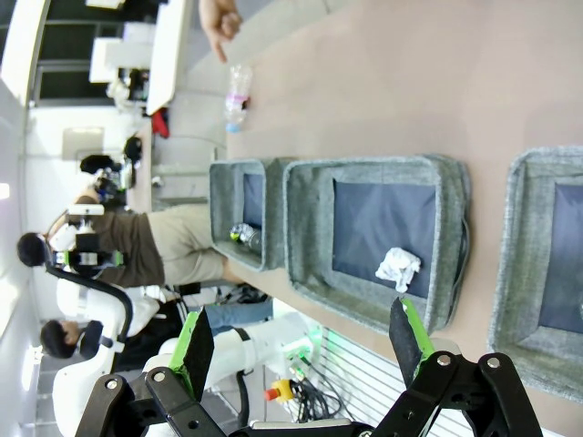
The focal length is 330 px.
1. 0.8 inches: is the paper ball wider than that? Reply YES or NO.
YES
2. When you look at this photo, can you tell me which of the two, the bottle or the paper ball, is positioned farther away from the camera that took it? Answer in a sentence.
In terms of distance to the camera, between the bottle and the paper ball the larger belongs to the bottle.
